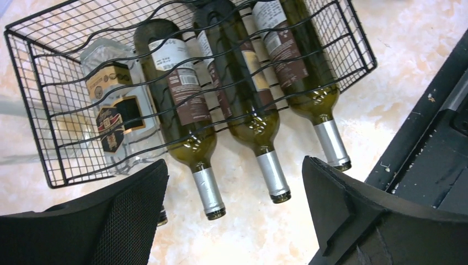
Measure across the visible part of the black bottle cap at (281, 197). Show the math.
Real size ≈ 2.6 cm
Endpoints: (272, 199), (291, 195)
Apparent size = √((291 - 272)² + (199 - 195)²) = 19 px
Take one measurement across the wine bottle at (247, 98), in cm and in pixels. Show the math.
Real size ≈ 6.8 cm
Endpoints: (221, 108), (269, 91)
Apparent size = √((269 - 221)² + (108 - 91)²) = 51 px
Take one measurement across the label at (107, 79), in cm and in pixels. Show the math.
Real size ≈ 6.3 cm
Endpoints: (88, 89), (128, 70)
Apparent size = √((128 - 88)² + (89 - 70)²) = 44 px
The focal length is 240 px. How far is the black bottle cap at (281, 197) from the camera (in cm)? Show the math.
Depth = focal length × real size / apparent size = 240 × 2.6 / 19 = 32.8 cm
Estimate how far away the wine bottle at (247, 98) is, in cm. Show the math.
Depth = focal length × real size / apparent size = 240 × 6.8 / 51 = 32.0 cm
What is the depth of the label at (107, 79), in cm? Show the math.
Depth = focal length × real size / apparent size = 240 × 6.3 / 44 = 34.4 cm
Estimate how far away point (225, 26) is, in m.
0.328
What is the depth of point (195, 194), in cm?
39.0
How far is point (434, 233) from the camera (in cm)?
5.2
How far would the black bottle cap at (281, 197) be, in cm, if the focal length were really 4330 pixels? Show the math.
Depth = focal length × real size / apparent size = 4330 × 2.6 / 19 = 592.5 cm
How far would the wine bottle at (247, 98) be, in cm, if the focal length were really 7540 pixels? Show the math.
Depth = focal length × real size / apparent size = 7540 × 6.8 / 51 = 1005.3 cm
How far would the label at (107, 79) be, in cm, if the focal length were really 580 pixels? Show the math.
Depth = focal length × real size / apparent size = 580 × 6.3 / 44 = 83.0 cm
